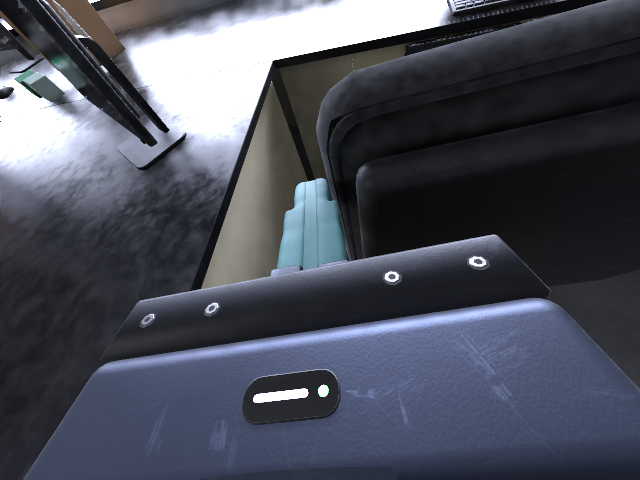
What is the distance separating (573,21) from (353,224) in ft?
0.462

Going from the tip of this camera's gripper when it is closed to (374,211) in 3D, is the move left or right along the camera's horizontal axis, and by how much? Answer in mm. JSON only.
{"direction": "right", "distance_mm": 31}

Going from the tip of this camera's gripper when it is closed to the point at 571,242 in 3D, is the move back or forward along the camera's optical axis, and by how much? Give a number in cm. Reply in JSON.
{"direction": "forward", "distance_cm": 4.3}

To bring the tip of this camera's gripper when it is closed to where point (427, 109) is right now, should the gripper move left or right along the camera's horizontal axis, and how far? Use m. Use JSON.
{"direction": "right", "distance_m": 0.050}

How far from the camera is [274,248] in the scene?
0.989m

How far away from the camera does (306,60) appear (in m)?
0.897

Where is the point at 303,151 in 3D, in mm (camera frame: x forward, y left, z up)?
(1958, 138, 741)

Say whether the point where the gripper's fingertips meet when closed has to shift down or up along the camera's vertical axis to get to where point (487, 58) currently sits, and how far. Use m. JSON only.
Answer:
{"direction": "up", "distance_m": 0.041}

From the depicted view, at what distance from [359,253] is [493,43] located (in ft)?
0.599

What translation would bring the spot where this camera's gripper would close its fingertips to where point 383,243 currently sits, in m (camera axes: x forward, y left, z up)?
(0.004, -0.045, -0.032)

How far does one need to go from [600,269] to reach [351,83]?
0.429 meters

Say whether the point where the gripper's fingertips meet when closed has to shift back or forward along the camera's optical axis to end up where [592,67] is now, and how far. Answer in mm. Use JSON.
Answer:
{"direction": "back", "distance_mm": 58}

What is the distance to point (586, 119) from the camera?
90mm

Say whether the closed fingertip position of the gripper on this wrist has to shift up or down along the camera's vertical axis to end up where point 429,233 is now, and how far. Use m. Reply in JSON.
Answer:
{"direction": "down", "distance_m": 0.025}

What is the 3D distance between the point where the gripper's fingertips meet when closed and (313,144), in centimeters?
124.1

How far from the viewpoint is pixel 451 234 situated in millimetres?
152

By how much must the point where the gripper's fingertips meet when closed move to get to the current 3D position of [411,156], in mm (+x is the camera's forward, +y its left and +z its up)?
(-51, -42, 6)

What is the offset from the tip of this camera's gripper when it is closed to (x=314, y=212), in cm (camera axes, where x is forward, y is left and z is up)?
(-3.4, -0.1, -1.6)

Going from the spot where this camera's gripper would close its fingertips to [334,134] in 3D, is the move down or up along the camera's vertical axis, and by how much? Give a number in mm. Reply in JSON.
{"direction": "up", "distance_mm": 20}

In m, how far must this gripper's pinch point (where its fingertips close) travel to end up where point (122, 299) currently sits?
0.578
